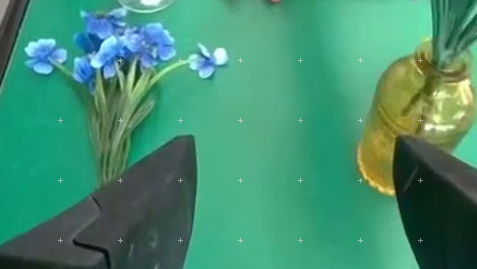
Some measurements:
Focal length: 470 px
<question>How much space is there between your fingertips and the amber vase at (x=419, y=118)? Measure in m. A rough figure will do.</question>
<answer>~0.19 m</answer>
